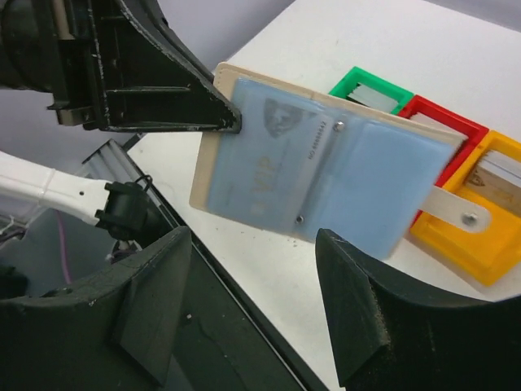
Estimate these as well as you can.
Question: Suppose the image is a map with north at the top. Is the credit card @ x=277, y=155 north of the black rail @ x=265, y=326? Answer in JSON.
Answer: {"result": "yes"}

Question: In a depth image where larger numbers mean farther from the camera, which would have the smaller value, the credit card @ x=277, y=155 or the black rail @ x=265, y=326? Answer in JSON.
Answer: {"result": "the credit card"}

